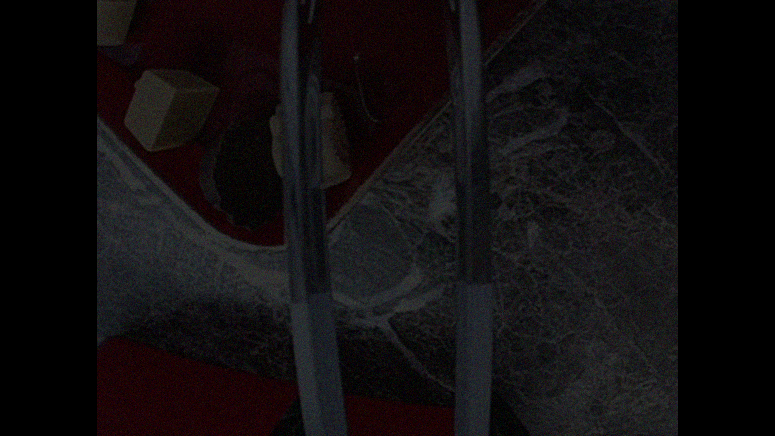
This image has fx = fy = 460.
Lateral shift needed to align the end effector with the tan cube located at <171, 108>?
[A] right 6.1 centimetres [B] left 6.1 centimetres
B
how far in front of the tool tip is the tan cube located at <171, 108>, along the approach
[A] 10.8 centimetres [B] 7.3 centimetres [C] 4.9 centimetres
C
